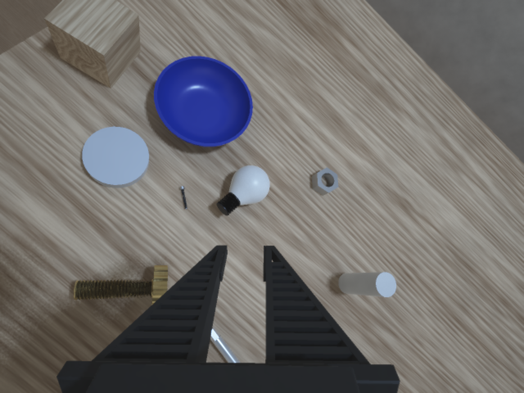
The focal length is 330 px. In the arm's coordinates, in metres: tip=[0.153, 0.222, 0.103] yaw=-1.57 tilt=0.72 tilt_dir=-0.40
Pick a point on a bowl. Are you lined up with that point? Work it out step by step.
Bowl: at (203, 101)
Where the gripper would land if it went straight down: (200, 262)
Offset right in the picture: about -0.007 m
Offset up in the picture: about 0.169 m
Picture right, in the arm's axes = (cos(yaw), sin(yaw)) = (cos(-1.57), sin(-1.57)) = (0.001, -1.000)
Picture up, in the arm's axes = (-sin(yaw), cos(yaw)) = (1.000, 0.001)
Move = offset right * picture right + offset up * picture up = -0.007 * (0.001, -1.000) + 0.169 * (1.000, 0.001) = (0.169, 0.007) m
New position = tip + move = (0.153, 0.222) + (0.169, 0.007) = (0.322, 0.229) m
Length of the move = sqrt(0.169^2 + 0.007^2) = 0.169 m
Lined up (within 0.02 m)? 0.169 >= 0.02, so no
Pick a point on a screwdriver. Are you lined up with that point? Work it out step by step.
Screwdriver: at (223, 347)
Where the gripper would land if it went straight down: (200, 262)
Offset right in the picture: about 0.021 m
Offset up in the picture: about -0.075 m
Picture right, in the arm's axes = (cos(yaw), sin(yaw)) = (cos(-1.57), sin(-1.57)) = (0.001, -1.000)
Picture up, in the arm's axes = (-sin(yaw), cos(yaw)) = (1.000, 0.001)
Move = offset right * picture right + offset up * picture up = 0.021 * (0.001, -1.000) + (-0.075) * (1.000, 0.001) = (-0.075, -0.021) m
New position = tip + move = (0.153, 0.222) + (-0.075, -0.021) = (0.078, 0.201) m
Length of the move = sqrt((-0.075)^2 + (-0.021)^2) = 0.078 m
Lined up (within 0.02 m)? 0.078 >= 0.02, so no
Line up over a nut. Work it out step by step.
Nut: at (330, 178)
Where the gripper would land if it went straight down: (200, 262)
Offset right in the picture: about 0.141 m
Offset up in the picture: about 0.096 m
Picture right, in the arm's axes = (cos(yaw), sin(yaw)) = (cos(-1.57), sin(-1.57)) = (0.001, -1.000)
Picture up, in the arm's axes = (-sin(yaw), cos(yaw)) = (1.000, 0.001)
Move = offset right * picture right + offset up * picture up = 0.141 * (0.001, -1.000) + 0.096 * (1.000, 0.001) = (0.096, -0.141) m
New position = tip + move = (0.153, 0.222) + (0.096, -0.141) = (0.249, 0.081) m
Length of the move = sqrt(0.096^2 + (-0.141)^2) = 0.171 m
Lined up already (within 0.02 m)? 0.171 >= 0.02, so no
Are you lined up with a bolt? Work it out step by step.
Bolt: at (183, 196)
Where the gripper would land if it went straight down: (200, 262)
Offset right in the picture: about -0.021 m
Offset up in the picture: about 0.062 m
Picture right, in the arm's axes = (cos(yaw), sin(yaw)) = (cos(-1.57), sin(-1.57)) = (0.001, -1.000)
Picture up, in the arm's axes = (-sin(yaw), cos(yaw)) = (1.000, 0.001)
Move = offset right * picture right + offset up * picture up = -0.021 * (0.001, -1.000) + 0.062 * (1.000, 0.001) = (0.062, 0.021) m
New position = tip + move = (0.153, 0.222) + (0.062, 0.021) = (0.215, 0.243) m
Length of the move = sqrt(0.062^2 + 0.021^2) = 0.065 m
Lined up (within 0.02 m)? 0.065 >= 0.02, so no
